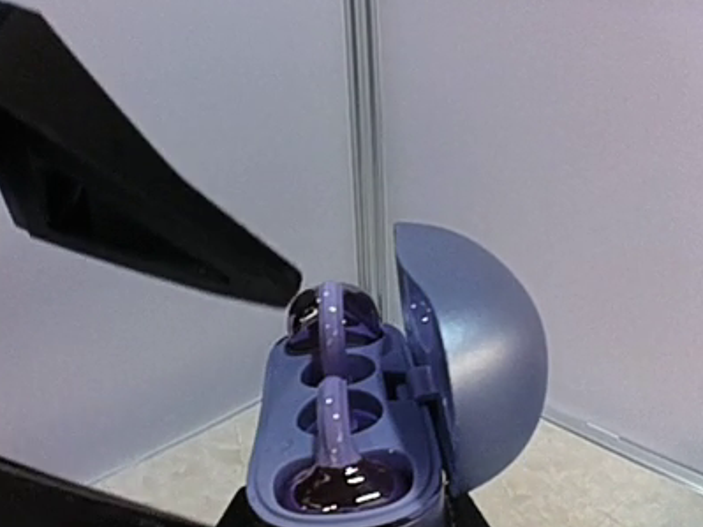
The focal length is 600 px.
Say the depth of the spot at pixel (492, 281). 9.0 centimeters
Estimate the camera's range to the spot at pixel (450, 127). 70.2 centimeters
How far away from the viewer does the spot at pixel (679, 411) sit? 58.3 centimeters
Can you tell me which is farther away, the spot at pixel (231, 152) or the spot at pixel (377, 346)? the spot at pixel (231, 152)
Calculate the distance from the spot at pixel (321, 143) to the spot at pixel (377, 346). 69.0 centimeters
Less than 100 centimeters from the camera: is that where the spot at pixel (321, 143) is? yep
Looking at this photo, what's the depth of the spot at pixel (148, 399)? 70.3 centimeters
